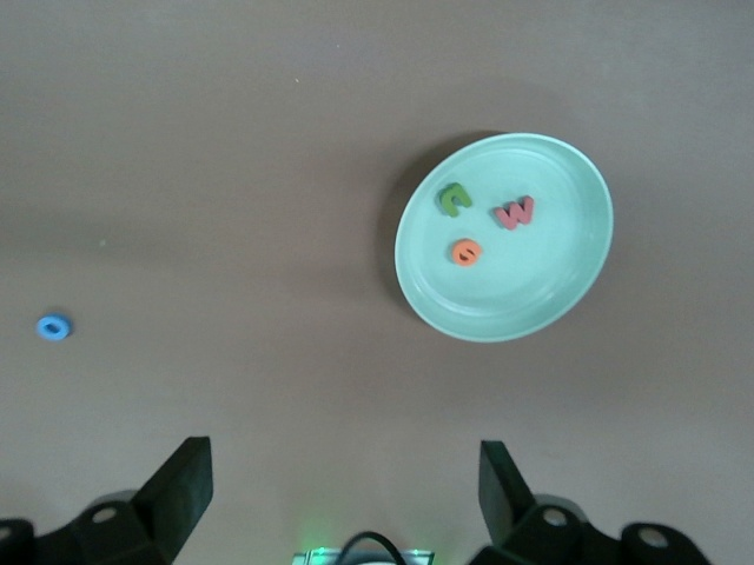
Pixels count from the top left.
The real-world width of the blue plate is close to 19.8 cm.
